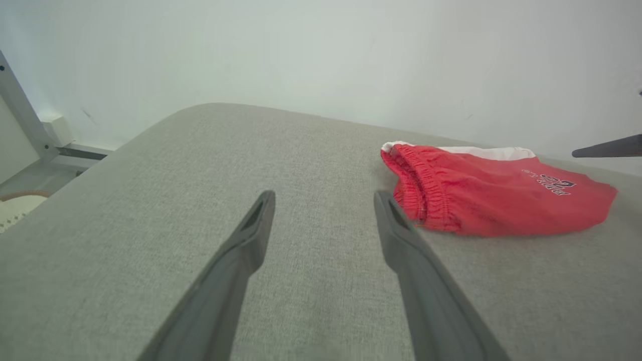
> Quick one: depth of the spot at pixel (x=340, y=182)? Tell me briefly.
The spot at pixel (x=340, y=182) is at a depth of 288 mm.
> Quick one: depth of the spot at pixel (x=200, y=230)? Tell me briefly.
The spot at pixel (x=200, y=230) is at a depth of 222 mm.
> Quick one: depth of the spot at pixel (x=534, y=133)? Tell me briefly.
The spot at pixel (x=534, y=133) is at a depth of 590 mm.
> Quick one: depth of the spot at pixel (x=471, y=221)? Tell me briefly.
The spot at pixel (x=471, y=221) is at a depth of 228 mm.
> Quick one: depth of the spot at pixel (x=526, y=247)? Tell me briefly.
The spot at pixel (x=526, y=247) is at a depth of 241 mm.
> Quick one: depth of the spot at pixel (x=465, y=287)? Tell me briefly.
The spot at pixel (x=465, y=287) is at a depth of 204 mm.
